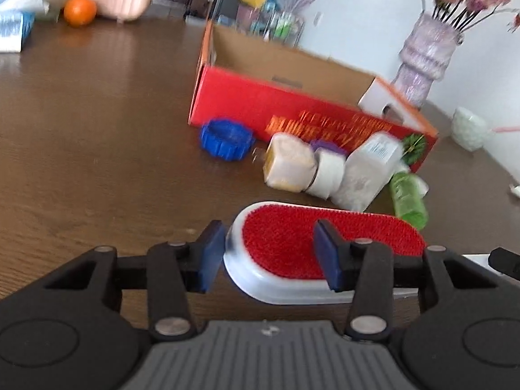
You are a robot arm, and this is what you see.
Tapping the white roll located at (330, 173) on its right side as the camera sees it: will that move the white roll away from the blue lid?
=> No.
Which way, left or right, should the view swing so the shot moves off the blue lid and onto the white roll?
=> Right.
